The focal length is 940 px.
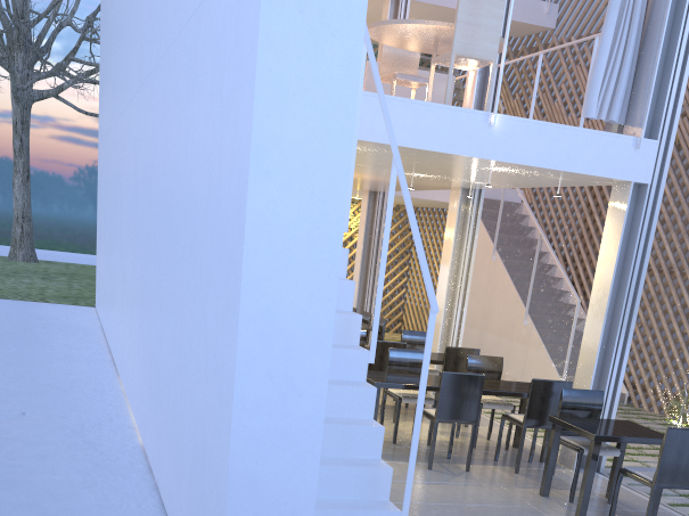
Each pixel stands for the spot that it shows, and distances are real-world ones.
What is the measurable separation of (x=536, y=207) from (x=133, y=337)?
448 cm

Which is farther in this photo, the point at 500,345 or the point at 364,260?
the point at 364,260

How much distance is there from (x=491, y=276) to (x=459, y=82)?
257 centimetres

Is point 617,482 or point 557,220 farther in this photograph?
point 557,220

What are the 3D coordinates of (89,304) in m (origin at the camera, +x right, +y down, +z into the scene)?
(-2.45, 0.44, 9.41)

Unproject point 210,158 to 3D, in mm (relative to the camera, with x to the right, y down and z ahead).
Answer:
(-309, -210, 2369)

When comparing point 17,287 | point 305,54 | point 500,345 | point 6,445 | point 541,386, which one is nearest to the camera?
point 305,54

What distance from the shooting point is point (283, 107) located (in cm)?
189

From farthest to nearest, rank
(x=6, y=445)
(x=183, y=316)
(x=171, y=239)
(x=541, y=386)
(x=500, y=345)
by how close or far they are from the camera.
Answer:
(x=500, y=345), (x=541, y=386), (x=6, y=445), (x=171, y=239), (x=183, y=316)

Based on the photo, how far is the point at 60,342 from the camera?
6.61 meters

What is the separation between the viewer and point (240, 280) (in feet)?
6.18

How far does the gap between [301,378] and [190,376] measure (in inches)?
26.5

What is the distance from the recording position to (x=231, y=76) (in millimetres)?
2133

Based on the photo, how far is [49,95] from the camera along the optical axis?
14.6 m

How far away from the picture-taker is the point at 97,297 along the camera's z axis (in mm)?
8804

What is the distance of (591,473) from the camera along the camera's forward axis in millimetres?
3388

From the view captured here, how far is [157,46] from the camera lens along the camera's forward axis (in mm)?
3777

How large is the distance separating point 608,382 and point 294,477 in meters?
2.66

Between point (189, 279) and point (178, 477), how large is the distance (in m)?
0.55

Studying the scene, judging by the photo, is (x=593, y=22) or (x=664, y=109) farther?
(x=593, y=22)

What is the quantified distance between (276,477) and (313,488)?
3.3 inches

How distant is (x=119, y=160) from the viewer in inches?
235

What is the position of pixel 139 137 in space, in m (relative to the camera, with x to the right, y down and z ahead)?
(-0.89, -0.48, 4.49)
